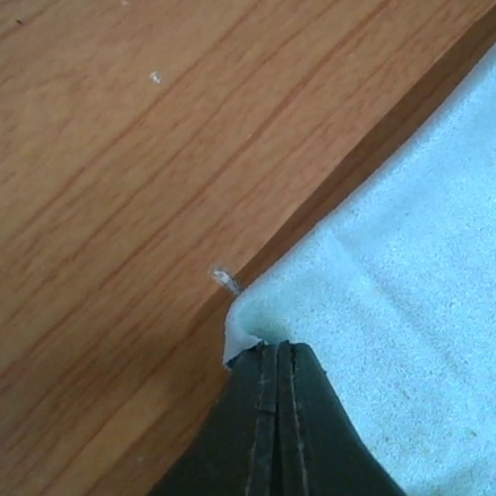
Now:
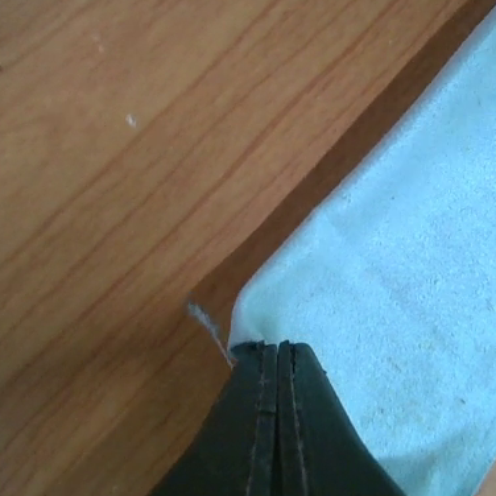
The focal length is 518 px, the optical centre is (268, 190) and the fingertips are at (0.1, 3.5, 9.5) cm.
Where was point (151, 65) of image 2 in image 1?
[176, 19]
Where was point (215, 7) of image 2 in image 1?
out of view
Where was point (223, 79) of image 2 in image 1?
[251, 34]
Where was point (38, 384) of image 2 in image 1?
[61, 349]
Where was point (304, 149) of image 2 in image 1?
[336, 109]
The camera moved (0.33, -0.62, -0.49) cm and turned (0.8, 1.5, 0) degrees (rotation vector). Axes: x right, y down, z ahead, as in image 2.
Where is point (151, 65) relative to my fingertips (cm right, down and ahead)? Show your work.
Match in image 1: (176, 19)
Lens distortion: small
With the camera's turn undone = (176, 19) rotated by (-0.8, -1.5, 0) degrees = (162, 26)
Parallax in y = 26 - 65 = -39 px
Pixels from centre = 26 - 190 = -164 px
Depth = (focal length · move down - pixels from centre · move ahead) / parallax = (518 · (-0.62) - (-164) · (-0.49)) / (-39) = (-321.16 - 80.36) / (-39) = -401.52 / (-39) = 10.3 cm
Right of the camera = (x - centre x) · depth / focal length = (151 - 268) · 10.3 / 518 = -2.3 cm
Down from the camera = (y - centre y) · depth / focal length = (65 - 190) · 10.3 / 518 = -2.5 cm
Offset = (right, down, depth) - fingertips = (-2.3, -2.5, 10.3) - (0.1, 3.5, 9.5) = (-2.4, -6.0, 0.8) cm
Would the fingertips close on that exact spot? no
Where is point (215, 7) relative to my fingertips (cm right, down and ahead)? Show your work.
Match in image 1: out of view, so can't triangulate
Depth ≈ 10.7 cm
Right of the camera = (x - centre x) · depth / focal length = (215 - 268) · 10.7 / 518 = -1.1 cm
Down from the camera = (y - centre y) · depth / focal length = (7 - 190) · 10.7 / 518 = -3.8 cm
Offset = (right, down, depth) - fingertips = (-1.1, -3.8, 10.7) - (0.1, 3.5, 9.5) = (-1.2, -7.3, 1.2) cm
Would the fingertips close on that exact spot? no
